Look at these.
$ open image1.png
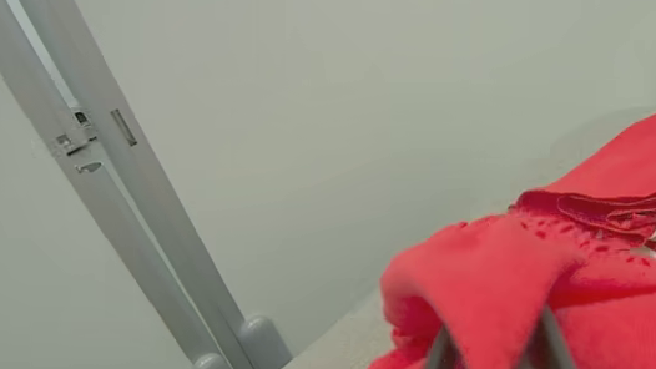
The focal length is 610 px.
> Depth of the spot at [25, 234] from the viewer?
about 22.8in
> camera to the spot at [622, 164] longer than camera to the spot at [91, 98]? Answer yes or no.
no
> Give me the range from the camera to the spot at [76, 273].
about 23.8in
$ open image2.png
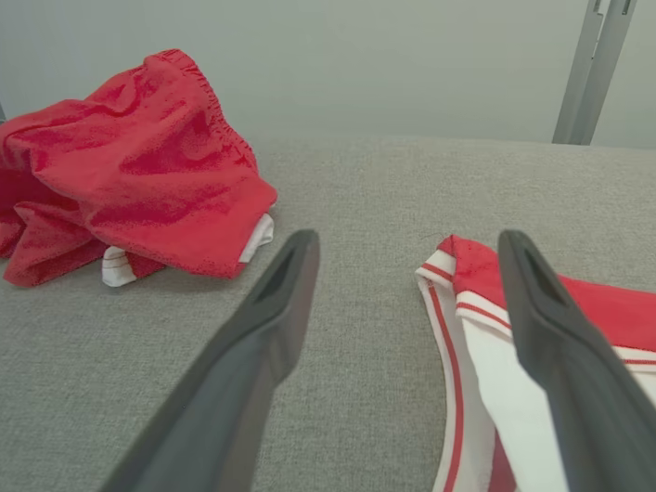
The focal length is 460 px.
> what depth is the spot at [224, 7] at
about 26.8in
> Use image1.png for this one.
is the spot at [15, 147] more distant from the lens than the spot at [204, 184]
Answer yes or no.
no
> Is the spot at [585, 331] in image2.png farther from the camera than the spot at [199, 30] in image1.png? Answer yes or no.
no
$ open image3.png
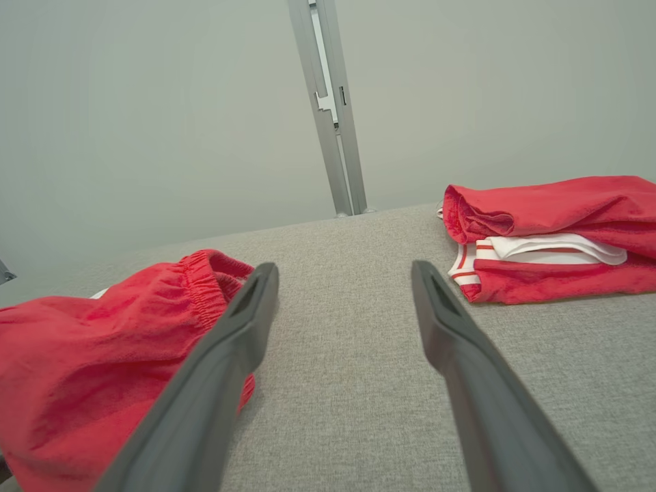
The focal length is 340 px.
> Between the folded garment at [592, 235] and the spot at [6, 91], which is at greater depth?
the spot at [6, 91]
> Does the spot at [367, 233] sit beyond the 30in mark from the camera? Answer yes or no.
no
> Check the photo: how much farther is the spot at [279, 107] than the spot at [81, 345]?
about 19.9in
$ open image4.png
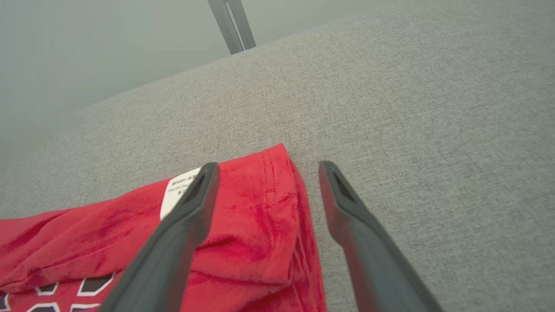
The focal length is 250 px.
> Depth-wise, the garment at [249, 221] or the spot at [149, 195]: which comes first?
the garment at [249, 221]
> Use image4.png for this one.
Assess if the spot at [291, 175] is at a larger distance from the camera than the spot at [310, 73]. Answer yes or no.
no
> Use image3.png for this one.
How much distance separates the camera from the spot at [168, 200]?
about 31.1in
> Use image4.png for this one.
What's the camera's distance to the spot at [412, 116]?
about 7.6in
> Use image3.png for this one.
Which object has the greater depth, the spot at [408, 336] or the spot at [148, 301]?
the spot at [408, 336]
